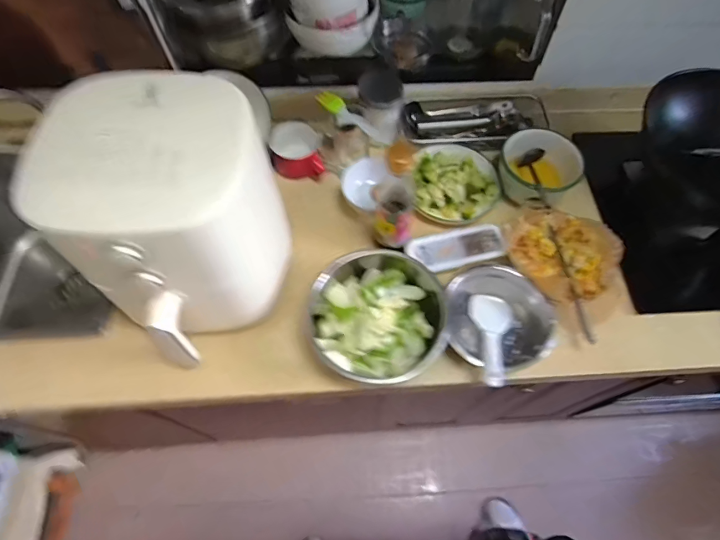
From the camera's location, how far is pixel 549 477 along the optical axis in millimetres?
1263

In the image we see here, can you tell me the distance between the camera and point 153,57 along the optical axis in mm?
728

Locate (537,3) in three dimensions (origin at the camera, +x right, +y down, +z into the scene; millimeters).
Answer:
(303, -453, 723)

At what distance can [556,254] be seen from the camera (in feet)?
2.402

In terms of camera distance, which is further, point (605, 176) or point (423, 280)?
point (605, 176)

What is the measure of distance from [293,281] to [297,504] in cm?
84.4

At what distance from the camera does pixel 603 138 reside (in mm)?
832

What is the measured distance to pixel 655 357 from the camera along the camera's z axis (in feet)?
2.323

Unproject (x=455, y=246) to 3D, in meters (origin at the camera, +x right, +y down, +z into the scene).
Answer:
(0.168, -0.040, 0.749)

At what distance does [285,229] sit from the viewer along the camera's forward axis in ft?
2.400

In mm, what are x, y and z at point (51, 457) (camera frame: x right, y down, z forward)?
(-806, 492, 1167)

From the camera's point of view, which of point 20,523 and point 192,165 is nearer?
point 192,165

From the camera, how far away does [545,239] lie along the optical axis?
0.747 metres

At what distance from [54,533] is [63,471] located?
0.472 feet

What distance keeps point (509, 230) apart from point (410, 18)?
458 millimetres

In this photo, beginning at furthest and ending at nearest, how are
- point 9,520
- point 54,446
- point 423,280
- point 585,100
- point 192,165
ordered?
point 54,446 > point 9,520 > point 585,100 > point 423,280 > point 192,165

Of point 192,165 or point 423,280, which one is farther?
point 423,280

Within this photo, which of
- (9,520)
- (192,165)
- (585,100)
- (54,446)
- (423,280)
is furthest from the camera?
(54,446)

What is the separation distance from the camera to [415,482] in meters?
1.289

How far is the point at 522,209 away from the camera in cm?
78.0

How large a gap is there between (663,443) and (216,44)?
162.0 centimetres

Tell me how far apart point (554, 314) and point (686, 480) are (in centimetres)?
104.9

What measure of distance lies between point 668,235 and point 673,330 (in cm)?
22.5
